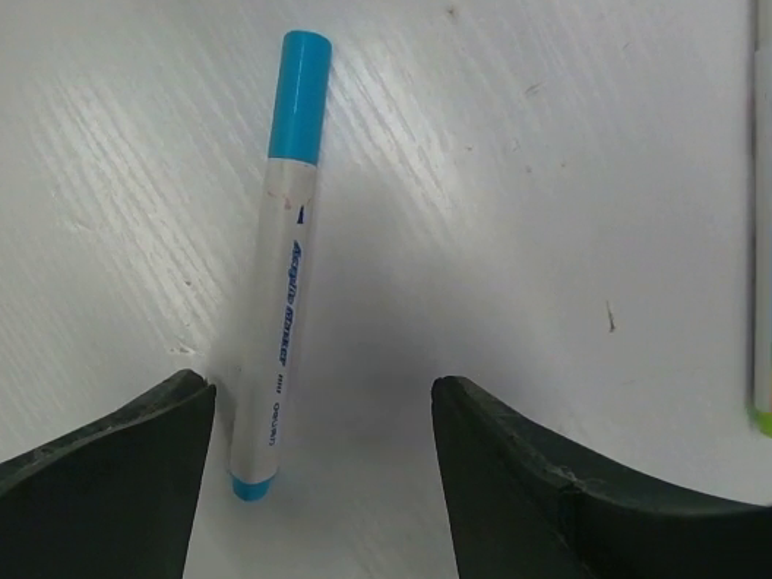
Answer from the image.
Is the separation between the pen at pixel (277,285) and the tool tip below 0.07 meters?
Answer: Yes.
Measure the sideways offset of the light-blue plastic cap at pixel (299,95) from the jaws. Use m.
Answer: 0.005 meters to the left.
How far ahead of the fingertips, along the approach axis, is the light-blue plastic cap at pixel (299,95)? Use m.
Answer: Approximately 0.048 meters.
